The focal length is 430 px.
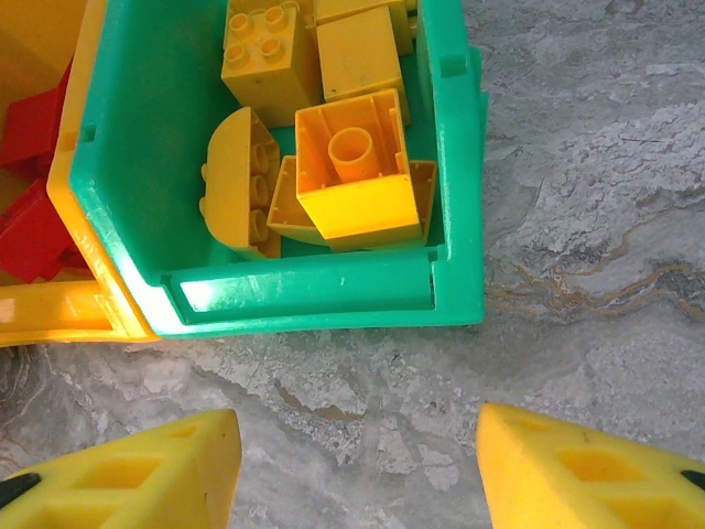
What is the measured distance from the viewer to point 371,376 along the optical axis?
0.556ft

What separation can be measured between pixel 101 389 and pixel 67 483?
16.1cm

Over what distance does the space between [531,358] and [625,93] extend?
116mm

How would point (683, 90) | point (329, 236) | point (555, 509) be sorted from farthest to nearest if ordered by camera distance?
point (683, 90), point (329, 236), point (555, 509)

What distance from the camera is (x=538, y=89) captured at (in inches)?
7.28

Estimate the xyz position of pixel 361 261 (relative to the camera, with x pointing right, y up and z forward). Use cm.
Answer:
(0.2, 0.1, 13.5)

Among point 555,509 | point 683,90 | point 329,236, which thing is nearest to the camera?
point 555,509

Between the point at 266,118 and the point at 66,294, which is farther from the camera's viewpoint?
the point at 266,118

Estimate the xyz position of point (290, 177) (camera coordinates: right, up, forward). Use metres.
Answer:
(-0.026, 0.035, 0.175)

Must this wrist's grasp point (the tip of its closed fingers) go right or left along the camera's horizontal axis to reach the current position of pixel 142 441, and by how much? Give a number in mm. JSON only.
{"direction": "left", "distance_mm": 38}

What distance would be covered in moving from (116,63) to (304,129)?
0.069m

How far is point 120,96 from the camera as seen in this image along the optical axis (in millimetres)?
140

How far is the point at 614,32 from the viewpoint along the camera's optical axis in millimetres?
183

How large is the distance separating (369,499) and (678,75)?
8.04 inches

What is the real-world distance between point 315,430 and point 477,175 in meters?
0.116

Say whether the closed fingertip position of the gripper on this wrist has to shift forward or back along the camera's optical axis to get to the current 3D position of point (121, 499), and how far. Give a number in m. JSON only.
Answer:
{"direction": "back", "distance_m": 0.035}

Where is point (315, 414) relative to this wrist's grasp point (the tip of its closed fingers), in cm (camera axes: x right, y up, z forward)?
(-1.6, -2.4, 7.8)

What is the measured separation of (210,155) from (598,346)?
0.164 metres

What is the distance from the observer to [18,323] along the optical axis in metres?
0.175

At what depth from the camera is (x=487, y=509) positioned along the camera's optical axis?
14.6 centimetres

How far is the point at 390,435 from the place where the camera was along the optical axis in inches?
6.34

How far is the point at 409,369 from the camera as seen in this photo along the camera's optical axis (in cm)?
16.6

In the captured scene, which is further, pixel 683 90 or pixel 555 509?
pixel 683 90

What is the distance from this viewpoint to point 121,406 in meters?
0.196

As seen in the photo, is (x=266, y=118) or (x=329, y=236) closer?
(x=329, y=236)

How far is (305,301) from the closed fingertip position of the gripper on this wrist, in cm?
5.9

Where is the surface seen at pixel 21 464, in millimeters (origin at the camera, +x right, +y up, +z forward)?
(-159, -95, 204)
